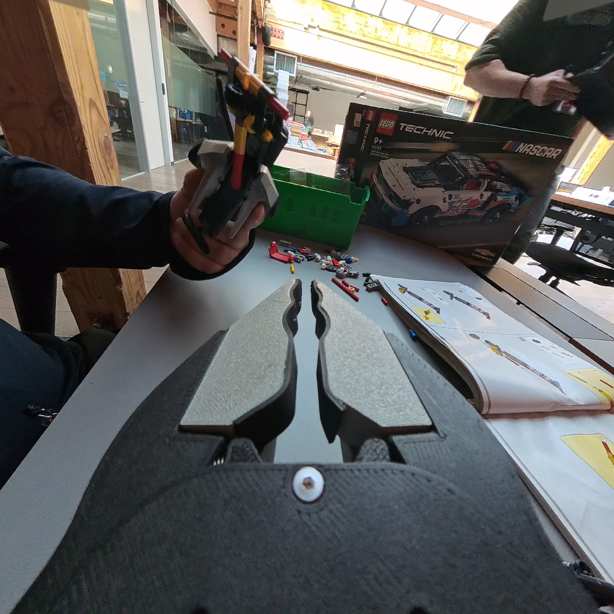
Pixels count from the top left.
Give the depth of the green bin at pixel column 315, row 212 relative to the camera.
Options: 23.1 centimetres | 50.2 centimetres | 15.6 centimetres | 34.0 centimetres
-> 50.2 centimetres
Give the depth of the boxed car kit at pixel column 458, row 186 relative to the camera.
Options: 16.8 centimetres | 8.9 centimetres | 31.6 centimetres | 59.5 centimetres
-> 59.5 centimetres
Give the depth of the point at column 581, row 43 relative to the camera.
Options: 30.6 centimetres | 46.7 centimetres | 71.1 centimetres | 20.1 centimetres
-> 71.1 centimetres
Give the depth of the point at column 244, row 337 relative to the camera.
Options: 16.8 centimetres | 9.3 centimetres
-> 9.3 centimetres
Give the depth of the point at column 575, row 291 relative to the camera.
Options: 258.3 centimetres | 658.0 centimetres | 1050.4 centimetres | 412.2 centimetres
-> 258.3 centimetres
Give the depth of the open instruction booklet at pixel column 498, row 349 relative to the camera.
Options: 64.8 centimetres | 30.6 centimetres
-> 30.6 centimetres
what depth is the point at column 550, row 411 at
Options: 16.6 centimetres | 24.4 centimetres
-> 24.4 centimetres
Which is more close to camera, the point at column 409, row 428 or the point at column 552, row 511?
Options: the point at column 409, row 428 | the point at column 552, row 511
-> the point at column 409, row 428
